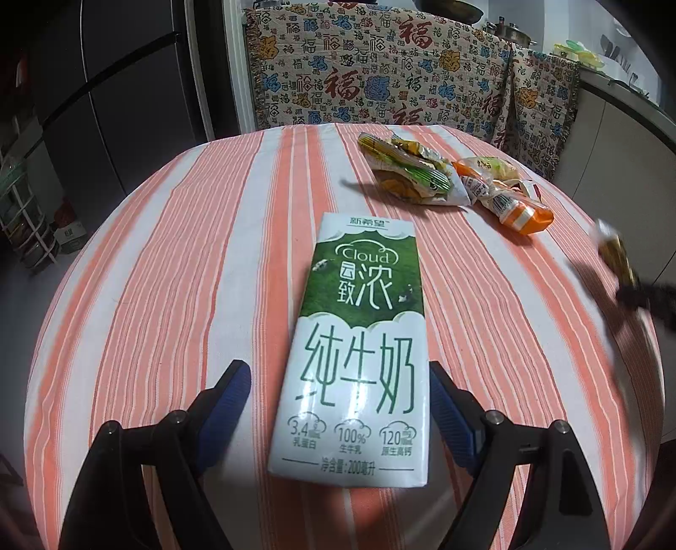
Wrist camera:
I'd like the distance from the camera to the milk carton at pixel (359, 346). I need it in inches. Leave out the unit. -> 3.4
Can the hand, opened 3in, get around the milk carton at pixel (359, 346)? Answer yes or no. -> Yes.
